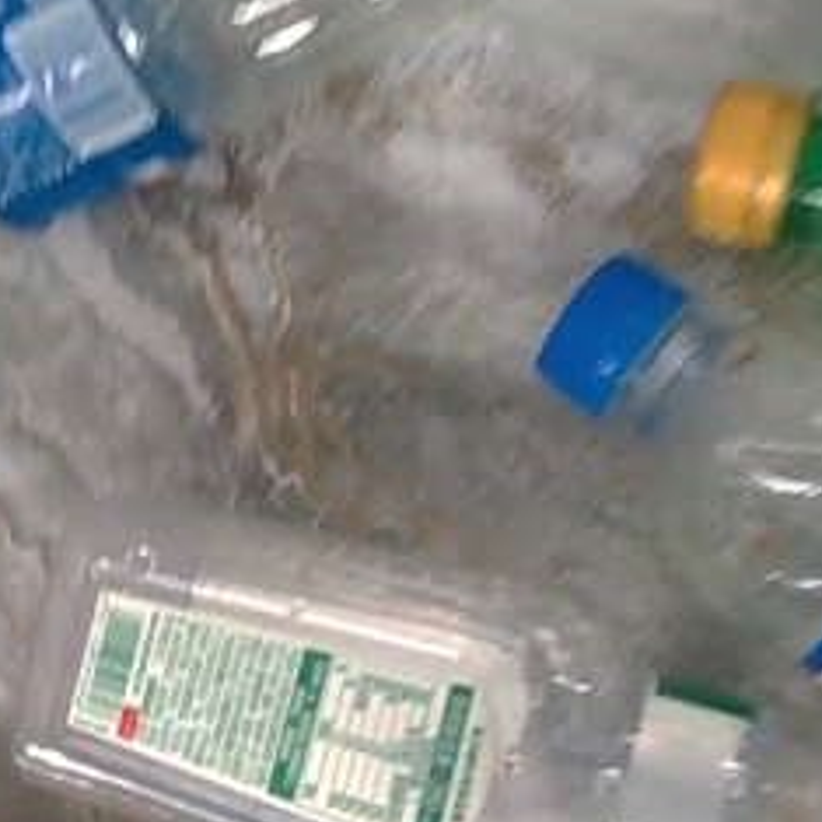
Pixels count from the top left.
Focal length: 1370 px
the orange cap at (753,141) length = 3.0 cm
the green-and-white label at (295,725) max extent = 7.4 cm
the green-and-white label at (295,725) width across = 2.9 cm
